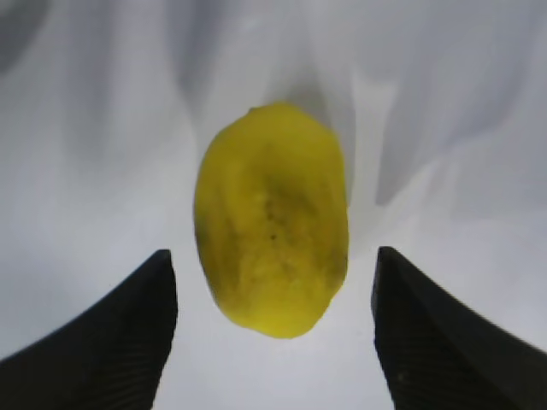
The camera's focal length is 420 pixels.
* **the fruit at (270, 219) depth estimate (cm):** 10.9
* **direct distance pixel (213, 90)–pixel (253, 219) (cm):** 5.8
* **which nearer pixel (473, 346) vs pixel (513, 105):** pixel (473, 346)
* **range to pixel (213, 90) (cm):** 14.5
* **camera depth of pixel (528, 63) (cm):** 12.7
